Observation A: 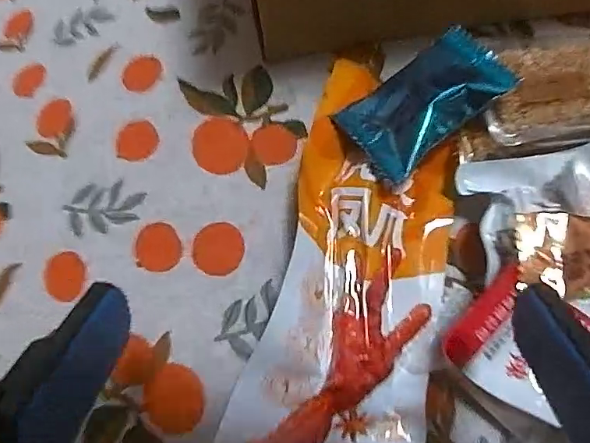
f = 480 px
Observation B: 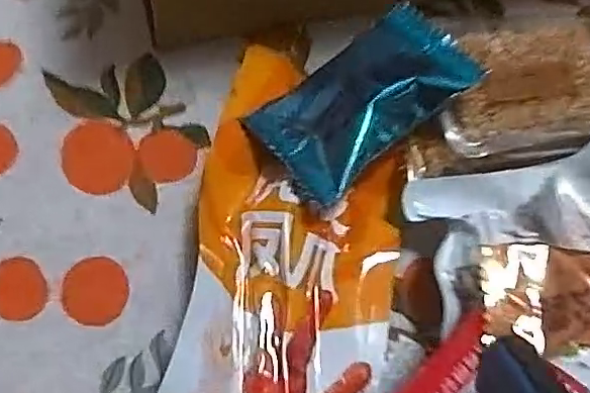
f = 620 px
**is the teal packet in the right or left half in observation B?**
right

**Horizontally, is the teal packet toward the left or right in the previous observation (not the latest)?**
right

